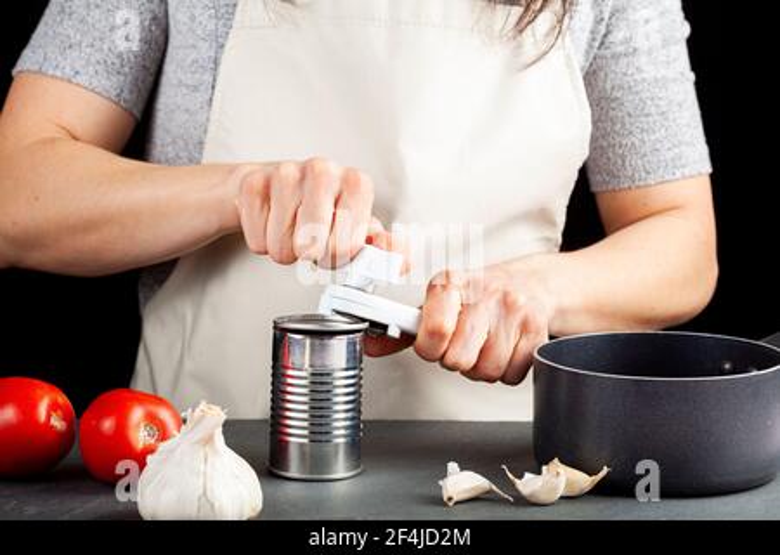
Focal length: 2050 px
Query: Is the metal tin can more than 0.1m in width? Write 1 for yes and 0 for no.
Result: 0
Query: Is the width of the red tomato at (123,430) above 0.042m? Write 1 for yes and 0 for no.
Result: 1
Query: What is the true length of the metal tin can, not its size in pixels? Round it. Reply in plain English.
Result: 0.1m end to end.
